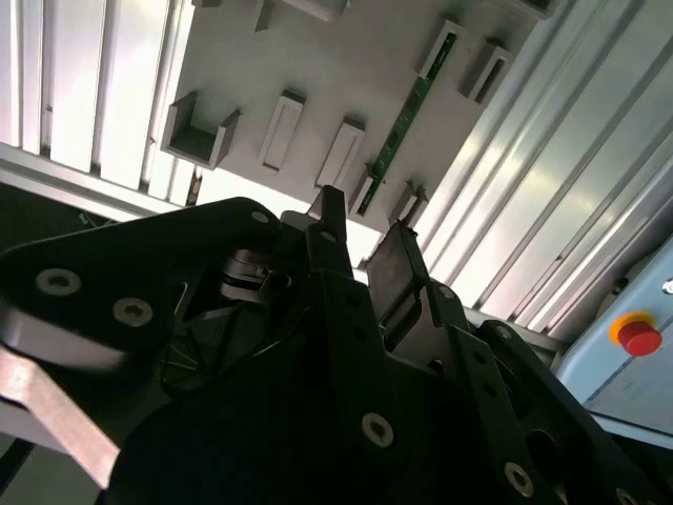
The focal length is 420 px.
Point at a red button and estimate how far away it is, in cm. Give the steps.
Pixel: (641, 339)
Endpoints: (640, 322), (640, 356)
Apparent size = 356 - 322 = 34 px
Real size ≈ 2.8 cm
Depth = focal length × real size / apparent size = 420 × 2.8 / 34 = 34.6 cm
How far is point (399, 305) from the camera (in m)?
0.128
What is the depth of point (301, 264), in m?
0.109
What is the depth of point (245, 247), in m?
0.101
